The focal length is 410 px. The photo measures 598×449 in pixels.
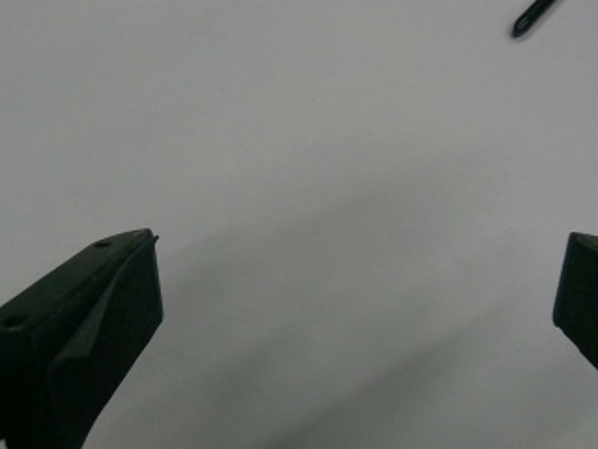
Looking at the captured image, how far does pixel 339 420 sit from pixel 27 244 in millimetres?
118

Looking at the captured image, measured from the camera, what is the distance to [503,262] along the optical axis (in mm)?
134

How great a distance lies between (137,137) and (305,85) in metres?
0.07

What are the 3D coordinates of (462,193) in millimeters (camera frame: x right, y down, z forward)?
(60, -11, 147)

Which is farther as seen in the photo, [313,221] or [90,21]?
[90,21]

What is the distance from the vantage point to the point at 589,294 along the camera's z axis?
81 millimetres

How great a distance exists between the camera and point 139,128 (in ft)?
0.53

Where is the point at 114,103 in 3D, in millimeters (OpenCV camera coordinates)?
(-75, -49, 169)

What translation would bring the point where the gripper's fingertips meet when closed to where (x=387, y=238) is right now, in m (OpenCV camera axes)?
(0.016, -0.003, 0.026)

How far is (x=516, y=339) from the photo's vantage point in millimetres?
123

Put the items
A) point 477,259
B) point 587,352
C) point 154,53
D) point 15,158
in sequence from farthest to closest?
1. point 154,53
2. point 15,158
3. point 477,259
4. point 587,352

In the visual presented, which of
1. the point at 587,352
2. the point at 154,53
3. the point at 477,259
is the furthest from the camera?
the point at 154,53

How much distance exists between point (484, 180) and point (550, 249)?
33mm

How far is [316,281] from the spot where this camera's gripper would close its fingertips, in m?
0.03

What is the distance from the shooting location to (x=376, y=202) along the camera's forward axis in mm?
146

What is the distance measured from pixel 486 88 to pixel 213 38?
123 millimetres

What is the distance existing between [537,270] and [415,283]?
0.04 metres

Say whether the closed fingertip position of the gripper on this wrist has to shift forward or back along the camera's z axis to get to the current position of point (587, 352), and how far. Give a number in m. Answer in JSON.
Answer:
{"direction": "back", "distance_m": 0.031}

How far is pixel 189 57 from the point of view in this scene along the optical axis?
0.18 metres

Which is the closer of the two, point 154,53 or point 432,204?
point 432,204

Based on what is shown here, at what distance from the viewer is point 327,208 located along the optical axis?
0.476ft

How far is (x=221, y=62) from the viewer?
179 millimetres

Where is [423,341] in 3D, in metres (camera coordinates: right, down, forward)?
(0.039, 0.036, 0.124)

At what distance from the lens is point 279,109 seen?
0.17m

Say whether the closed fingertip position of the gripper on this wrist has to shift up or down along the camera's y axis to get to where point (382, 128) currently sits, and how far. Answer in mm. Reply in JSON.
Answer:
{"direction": "up", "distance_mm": 46}

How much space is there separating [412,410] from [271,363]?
0.04 m

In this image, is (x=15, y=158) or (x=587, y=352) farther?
(x=15, y=158)
